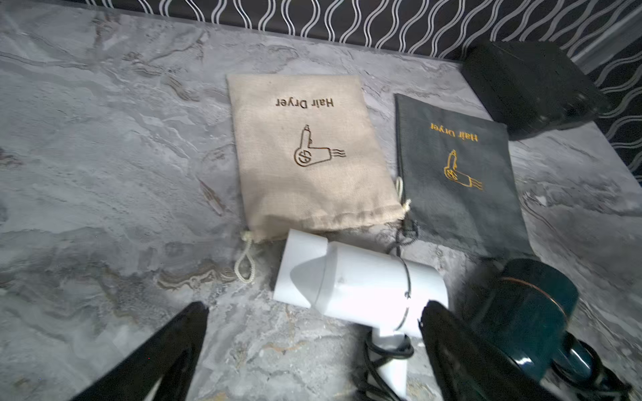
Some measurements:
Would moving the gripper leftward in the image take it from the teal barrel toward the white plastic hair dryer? yes
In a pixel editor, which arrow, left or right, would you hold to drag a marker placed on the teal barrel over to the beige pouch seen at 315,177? left
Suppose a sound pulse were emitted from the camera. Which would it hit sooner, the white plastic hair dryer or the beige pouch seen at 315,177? the white plastic hair dryer
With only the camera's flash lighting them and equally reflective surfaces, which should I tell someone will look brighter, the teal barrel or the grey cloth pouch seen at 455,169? the teal barrel
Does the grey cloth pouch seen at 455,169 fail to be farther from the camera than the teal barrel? no
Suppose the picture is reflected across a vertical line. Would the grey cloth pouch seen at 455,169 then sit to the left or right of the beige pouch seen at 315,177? left
